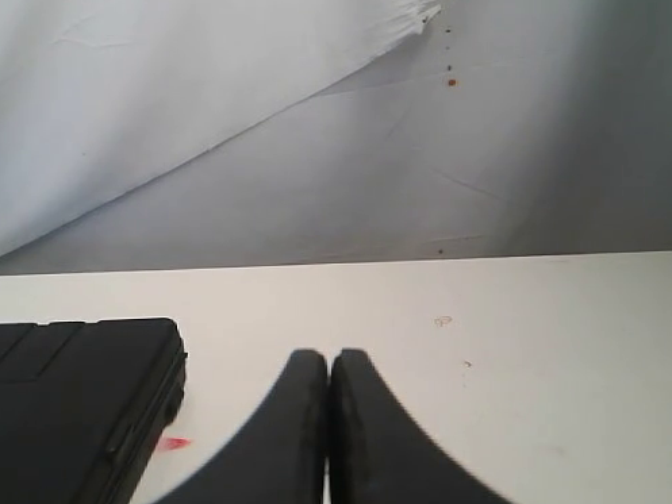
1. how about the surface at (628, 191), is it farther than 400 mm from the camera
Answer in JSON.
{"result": true}
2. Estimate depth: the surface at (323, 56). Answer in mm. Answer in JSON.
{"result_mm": 846}
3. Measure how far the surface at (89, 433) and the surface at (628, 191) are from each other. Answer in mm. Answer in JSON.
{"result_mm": 784}
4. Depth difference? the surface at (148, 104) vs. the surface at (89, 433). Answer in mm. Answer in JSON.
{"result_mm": 478}
